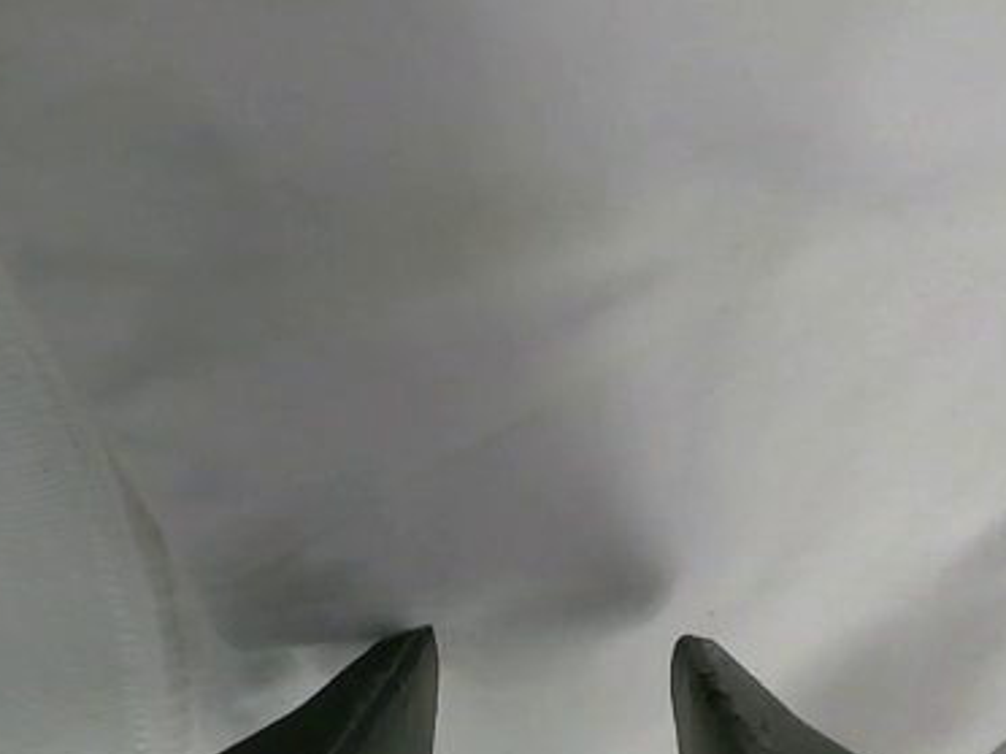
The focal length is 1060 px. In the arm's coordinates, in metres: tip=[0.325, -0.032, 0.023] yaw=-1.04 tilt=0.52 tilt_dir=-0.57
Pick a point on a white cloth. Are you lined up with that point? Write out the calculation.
White cloth: at (872, 277)
Where the gripper would land: (532, 631)
Offset right in the picture ~ 0.051 m
Offset up in the picture ~ 0.047 m
Picture right, in the arm's axes = (cos(yaw), sin(yaw)) = (cos(-1.04), sin(-1.04)) = (0.506, -0.862)
Picture up, in the arm's axes = (-sin(yaw), cos(yaw)) = (0.862, 0.506)
Move = offset right * picture right + offset up * picture up = 0.051 * (0.506, -0.862) + 0.047 * (0.862, 0.506) = (0.066, -0.020) m
Goal = tip + move = (0.325, -0.032) + (0.066, -0.020) = (0.391, -0.052) m
Length of the move = sqrt(0.066**2 + (-0.020)**2) = 0.069 m
Lined up (within 0.02 m)? 0.069 >= 0.02, so no
